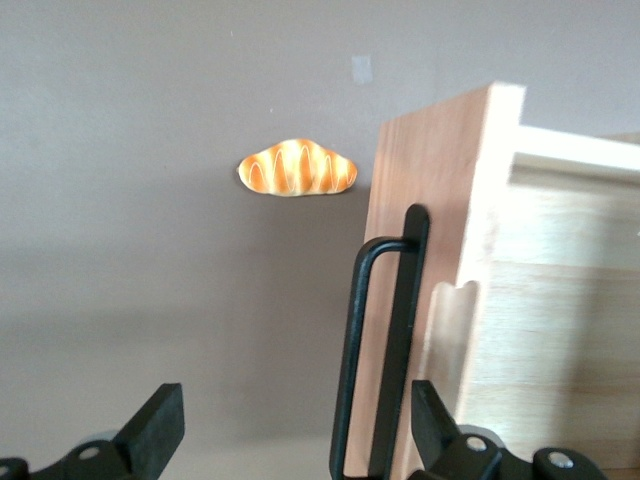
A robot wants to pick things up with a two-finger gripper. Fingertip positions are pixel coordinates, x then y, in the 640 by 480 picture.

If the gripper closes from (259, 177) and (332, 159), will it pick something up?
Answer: No

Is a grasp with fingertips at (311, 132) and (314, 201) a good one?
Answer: Yes

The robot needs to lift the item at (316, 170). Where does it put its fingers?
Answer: [[298, 131], [299, 204]]

